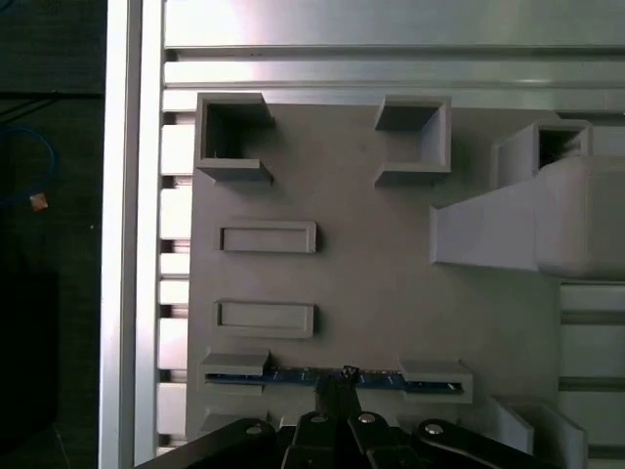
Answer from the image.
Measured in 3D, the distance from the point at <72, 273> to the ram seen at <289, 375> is 108.8 cm.
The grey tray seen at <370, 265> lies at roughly 22.6 cm from the camera.
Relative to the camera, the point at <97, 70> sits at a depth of 110.7 cm.
